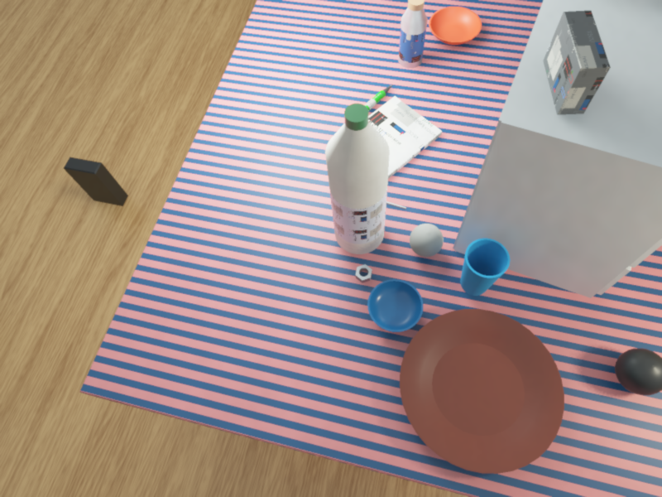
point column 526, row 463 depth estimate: 67 cm
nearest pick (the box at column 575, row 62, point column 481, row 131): The box at column 575, row 62
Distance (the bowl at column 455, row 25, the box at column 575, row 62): 66 cm
